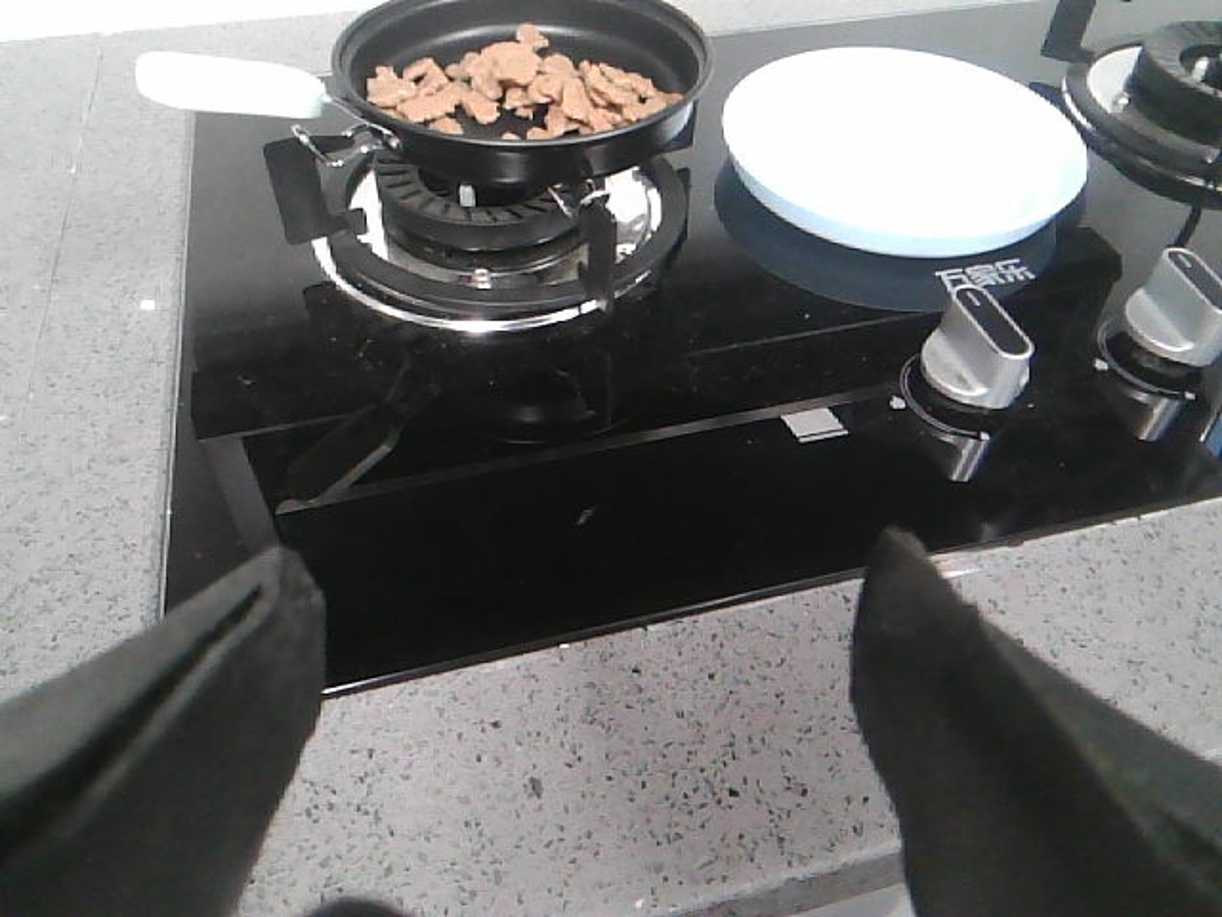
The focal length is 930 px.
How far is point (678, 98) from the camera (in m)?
0.423
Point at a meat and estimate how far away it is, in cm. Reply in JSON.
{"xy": [562, 96], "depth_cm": 40.9}
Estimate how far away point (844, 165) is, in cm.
49.9
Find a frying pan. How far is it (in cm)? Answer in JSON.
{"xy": [642, 37], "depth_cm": 45.7}
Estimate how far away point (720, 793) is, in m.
0.279
